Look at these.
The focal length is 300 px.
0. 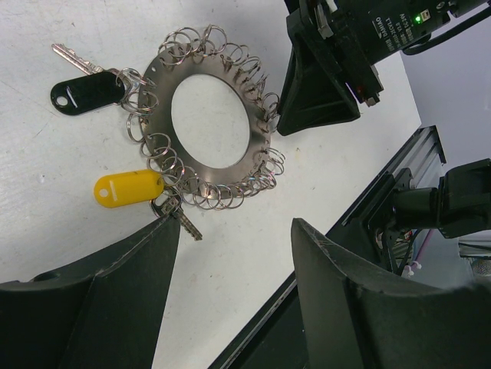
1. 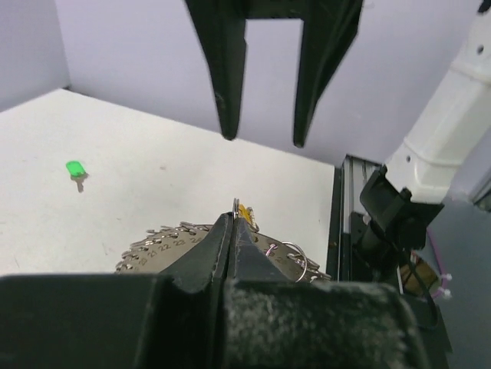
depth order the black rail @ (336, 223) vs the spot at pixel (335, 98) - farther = spot at pixel (335, 98)
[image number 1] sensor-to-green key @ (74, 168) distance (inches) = 20
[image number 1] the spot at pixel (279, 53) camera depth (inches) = 24
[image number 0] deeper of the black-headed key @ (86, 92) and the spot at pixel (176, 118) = spot at pixel (176, 118)
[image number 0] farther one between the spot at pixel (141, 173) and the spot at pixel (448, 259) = spot at pixel (448, 259)
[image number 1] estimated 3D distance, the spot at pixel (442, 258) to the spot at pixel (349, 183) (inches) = 8
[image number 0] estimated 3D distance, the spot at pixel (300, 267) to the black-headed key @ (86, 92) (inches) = 7
